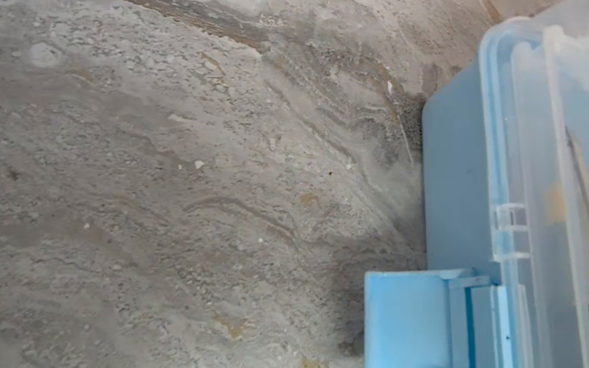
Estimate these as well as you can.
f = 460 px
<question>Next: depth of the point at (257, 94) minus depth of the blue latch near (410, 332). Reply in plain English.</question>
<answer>The front-to-back separation from the blue latch near (410, 332) back to the point at (257, 94) is 4.2 centimeters.</answer>
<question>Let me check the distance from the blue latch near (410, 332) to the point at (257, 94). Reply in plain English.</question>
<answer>The blue latch near (410, 332) and the point at (257, 94) are 12.9 centimeters apart.</answer>
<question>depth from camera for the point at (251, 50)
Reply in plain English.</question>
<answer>The point at (251, 50) is at a depth of 24.5 centimeters.</answer>
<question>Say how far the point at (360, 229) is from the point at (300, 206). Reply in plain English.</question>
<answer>The 3D distance between the point at (360, 229) and the point at (300, 206) comes to 3.3 centimeters.</answer>
